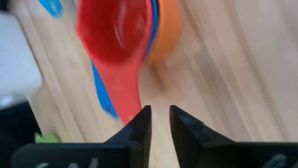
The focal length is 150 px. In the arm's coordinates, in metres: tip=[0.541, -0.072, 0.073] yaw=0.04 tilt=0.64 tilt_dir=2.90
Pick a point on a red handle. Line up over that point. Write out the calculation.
Red handle: pixel (126, 101)
Going straight down, the gripper lands at: (193, 93)
Offset right in the picture ~ -0.036 m
Offset up in the picture ~ 0.000 m
Picture right, in the arm's axes = (cos(yaw), sin(yaw)) = (cos(0.04), sin(0.04)) = (0.999, 0.040)
Picture up, in the arm's axes = (-sin(yaw), cos(yaw)) = (-0.040, 0.999)
Move = offset right * picture right + offset up * picture up = -0.036 * (0.999, 0.040) + 0.000 * (-0.040, 0.999) = (-0.036, -0.001) m
Goal = tip + move = (0.541, -0.072) + (-0.036, -0.001) = (0.505, -0.073) m
Distance to move = sqrt((-0.036)**2 + (-0.001)**2) = 0.036 m
Lined up before the move (within 0.02 m)? 0.036 >= 0.02, so no
